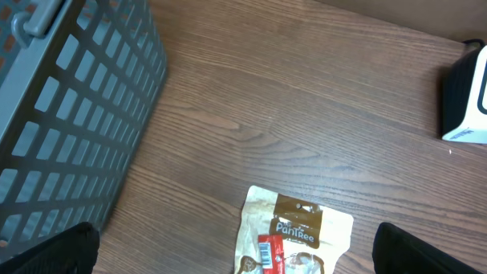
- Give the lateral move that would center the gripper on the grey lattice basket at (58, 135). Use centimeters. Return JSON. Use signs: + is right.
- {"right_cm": -14.4}
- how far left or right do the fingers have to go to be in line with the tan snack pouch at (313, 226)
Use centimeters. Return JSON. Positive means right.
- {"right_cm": 11.6}
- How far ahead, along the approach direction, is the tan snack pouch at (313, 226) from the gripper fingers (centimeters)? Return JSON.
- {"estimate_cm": 21.0}
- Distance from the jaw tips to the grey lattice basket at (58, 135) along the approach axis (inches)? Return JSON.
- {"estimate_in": 5.0}
